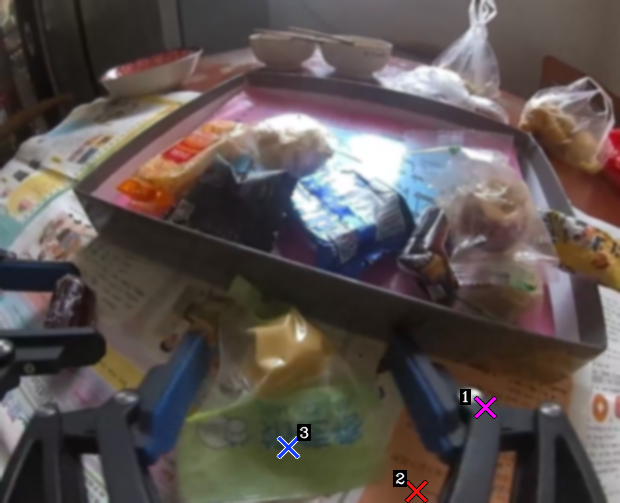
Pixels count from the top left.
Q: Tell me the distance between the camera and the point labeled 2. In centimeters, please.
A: The point labeled 2 sits about 8.6 cm away.
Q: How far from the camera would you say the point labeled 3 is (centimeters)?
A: Depth: 8.8 cm.
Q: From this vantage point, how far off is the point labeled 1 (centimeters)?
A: It's roughly 6.5 cm from the lens.
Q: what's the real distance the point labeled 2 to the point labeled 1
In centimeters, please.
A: Looks like 5.5 cm.
